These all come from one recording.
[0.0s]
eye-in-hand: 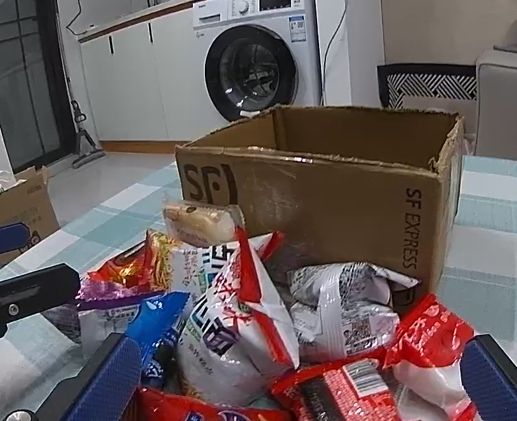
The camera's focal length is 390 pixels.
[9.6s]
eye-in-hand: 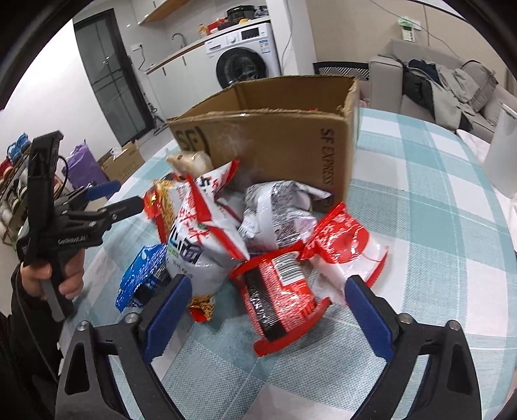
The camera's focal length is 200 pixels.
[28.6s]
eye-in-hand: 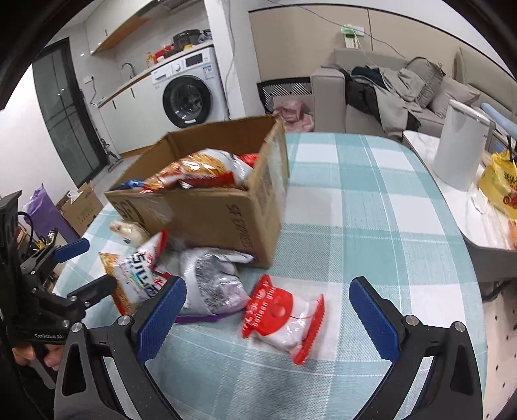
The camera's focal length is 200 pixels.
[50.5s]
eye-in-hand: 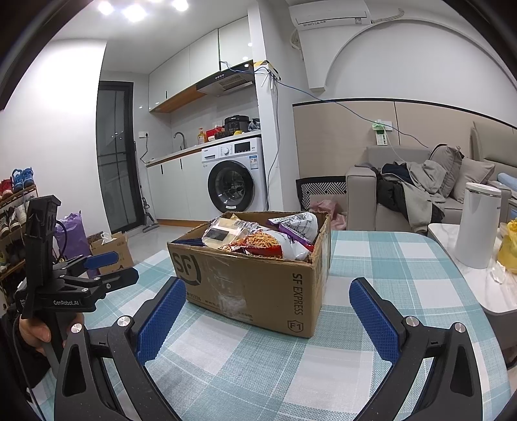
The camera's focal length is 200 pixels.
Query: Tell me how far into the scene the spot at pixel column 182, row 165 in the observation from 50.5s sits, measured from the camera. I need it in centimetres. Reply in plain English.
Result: Around 207.7 centimeters.
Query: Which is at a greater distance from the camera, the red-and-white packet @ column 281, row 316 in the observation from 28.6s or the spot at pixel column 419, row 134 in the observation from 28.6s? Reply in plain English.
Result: The more distant is the spot at pixel column 419, row 134 in the observation from 28.6s.
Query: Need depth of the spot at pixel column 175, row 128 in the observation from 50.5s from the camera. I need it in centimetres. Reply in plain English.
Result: About 259.4 centimeters.
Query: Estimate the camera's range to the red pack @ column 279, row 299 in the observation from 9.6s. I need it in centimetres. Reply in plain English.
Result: Approximately 11.8 centimeters.
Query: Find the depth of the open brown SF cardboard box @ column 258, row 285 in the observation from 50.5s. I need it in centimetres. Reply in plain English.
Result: It's roughly 19.3 centimeters from the lens.
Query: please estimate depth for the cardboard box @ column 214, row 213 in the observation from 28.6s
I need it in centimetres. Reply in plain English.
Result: Roughly 14.8 centimeters from the viewpoint.
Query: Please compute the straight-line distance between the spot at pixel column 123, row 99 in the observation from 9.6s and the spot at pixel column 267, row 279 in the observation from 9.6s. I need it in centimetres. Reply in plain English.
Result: Best guess: 286.5 centimeters.
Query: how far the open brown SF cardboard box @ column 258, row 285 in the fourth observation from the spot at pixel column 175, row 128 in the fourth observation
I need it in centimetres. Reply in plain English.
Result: Roughly 319.8 centimeters.
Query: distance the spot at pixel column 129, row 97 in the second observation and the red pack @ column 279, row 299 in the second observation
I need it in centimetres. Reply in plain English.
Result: ~291.3 centimeters
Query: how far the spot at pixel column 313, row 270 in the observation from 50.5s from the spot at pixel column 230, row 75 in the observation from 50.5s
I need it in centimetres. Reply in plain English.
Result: It's about 219.9 centimeters.
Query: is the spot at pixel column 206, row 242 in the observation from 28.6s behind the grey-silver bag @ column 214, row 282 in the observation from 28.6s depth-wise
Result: yes
